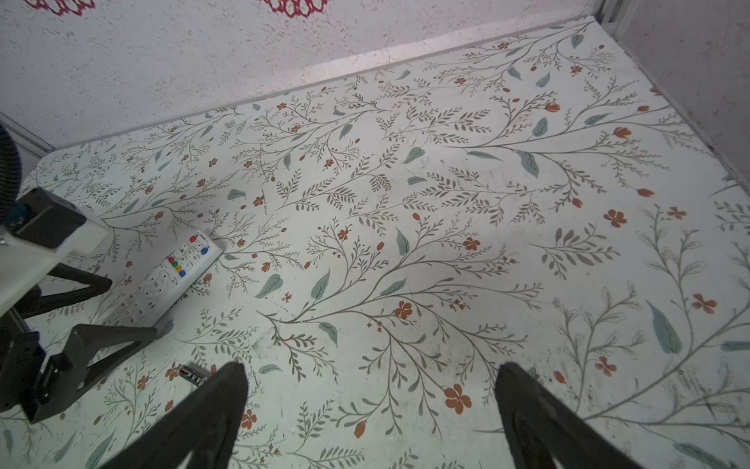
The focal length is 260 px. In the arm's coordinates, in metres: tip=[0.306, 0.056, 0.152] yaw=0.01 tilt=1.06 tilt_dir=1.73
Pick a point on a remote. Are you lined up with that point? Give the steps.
Remote: pixel (139, 310)
Going straight down, the gripper lands at: (415, 395)
Offset right in the image ≈ -0.322 m
Offset up in the image ≈ 0.087 m
Image right, in the arm's axes = (cos(yaw), sin(yaw)) = (cos(0.01), sin(0.01)) = (1.000, 0.010)
Image up, in the arm's axes = (-sin(yaw), cos(yaw)) = (-0.010, 1.000)
Move = offset right × image right + offset up × image up = -0.322 × (1.000, 0.010) + 0.087 × (-0.010, 1.000) = (-0.323, 0.084) m
New position = tip + move = (0.306, 0.056) + (-0.323, 0.084) = (-0.017, 0.140) m
Distance to move = √((-0.323)² + 0.084²) = 0.334 m
Lined up (within 0.02 m)? 0.334 ≥ 0.02, so no
